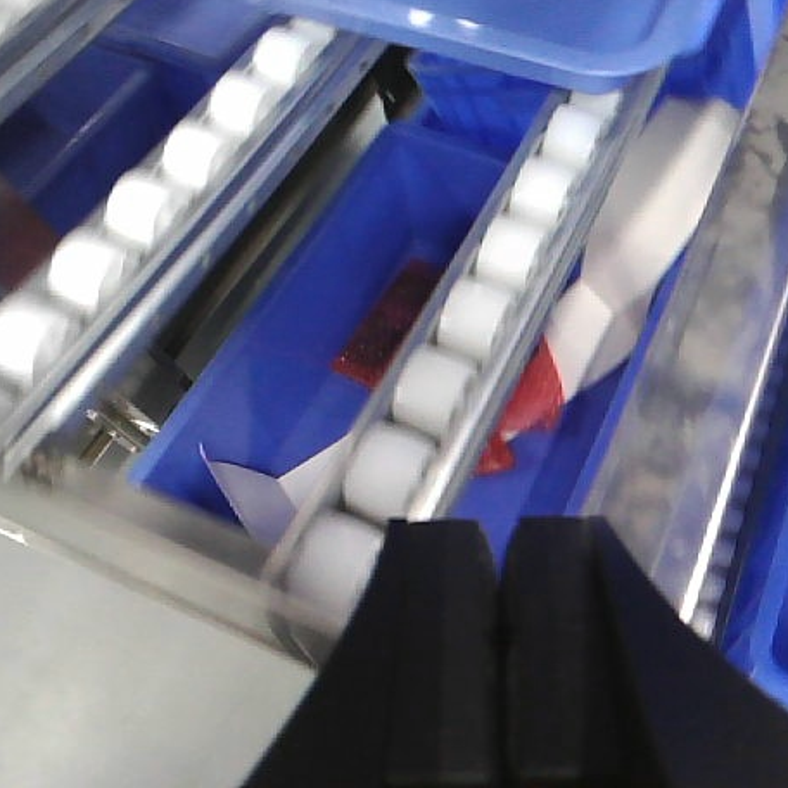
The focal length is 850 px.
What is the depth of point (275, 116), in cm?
38.2
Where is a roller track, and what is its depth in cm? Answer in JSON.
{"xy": [460, 322], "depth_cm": 32.6}
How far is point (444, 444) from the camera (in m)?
0.294
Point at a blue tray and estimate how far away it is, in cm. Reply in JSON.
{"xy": [460, 0], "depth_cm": 36.2}
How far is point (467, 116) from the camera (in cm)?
88.8
